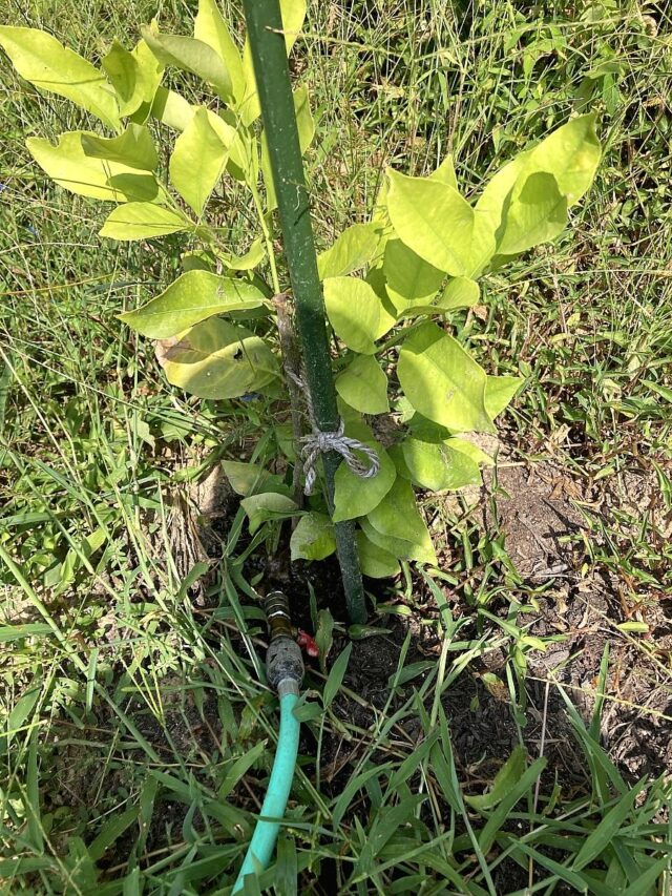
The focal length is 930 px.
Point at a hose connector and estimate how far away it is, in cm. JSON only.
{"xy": [281, 647], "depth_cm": 87.3}
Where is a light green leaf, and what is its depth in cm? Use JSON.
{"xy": [512, 179], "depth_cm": 64.5}
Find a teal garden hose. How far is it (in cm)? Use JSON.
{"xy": [287, 736], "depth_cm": 81.9}
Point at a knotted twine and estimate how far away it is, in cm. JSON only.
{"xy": [332, 443], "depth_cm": 76.4}
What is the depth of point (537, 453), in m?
1.087
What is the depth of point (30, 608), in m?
1.004
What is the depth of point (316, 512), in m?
0.903
